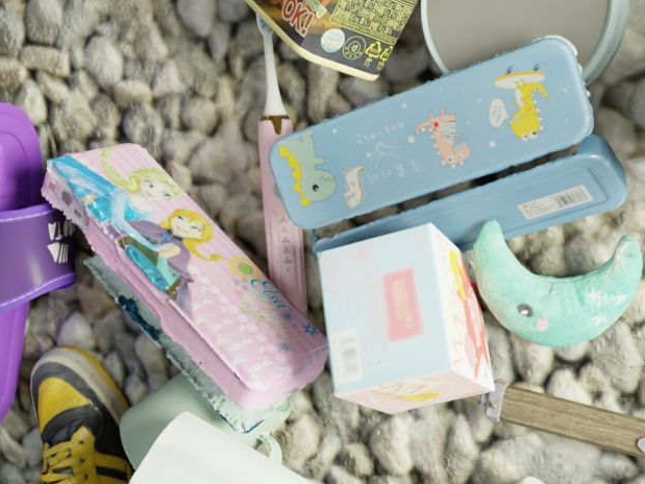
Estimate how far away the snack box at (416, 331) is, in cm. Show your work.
Endpoints: (382, 235), (419, 408)
Physical size ≈ 11.2 cm
Apparent size = √((419 - 382)² + (408 - 235)²) = 177 px
Focal length ≈ 960 px
Depth = focal length · physical size / apparent size = 960 · 11.2 / 177 = 60.7 cm
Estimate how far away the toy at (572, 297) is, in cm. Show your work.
Endpoints: (474, 275), (642, 275)
Physical size ≈ 10.6 cm
Apparent size = 642 - 474 = 168 px
Depth = focal length · physical size / apparent size = 960 · 10.6 / 168 = 60.6 cm
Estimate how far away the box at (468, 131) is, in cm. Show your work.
Endpoints: (289, 219), (593, 106)
Physical size ≈ 20.0 cm
Apparent size = √((593 - 289)² + (219 - 106)²) = 324 px
Depth = focal length · physical size / apparent size = 960 · 20.0 / 324 = 59.3 cm
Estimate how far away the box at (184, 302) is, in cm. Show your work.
Endpoints: (62, 155), (293, 394)
Physical size ≈ 23.1 cm
Apparent size = √((293 - 62)² + (394 - 155)²) = 332 px
Depth = focal length · physical size / apparent size = 960 · 23.1 / 332 = 66.8 cm
